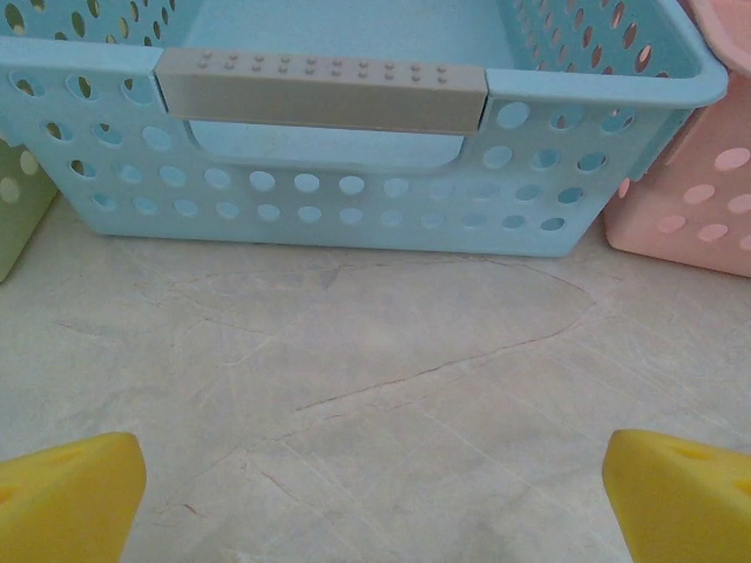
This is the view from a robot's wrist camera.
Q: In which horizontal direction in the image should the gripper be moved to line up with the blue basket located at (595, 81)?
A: right
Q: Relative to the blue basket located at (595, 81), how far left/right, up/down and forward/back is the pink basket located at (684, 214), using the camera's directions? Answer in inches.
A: 2.2 in right, 1.0 in down, 1.9 in forward
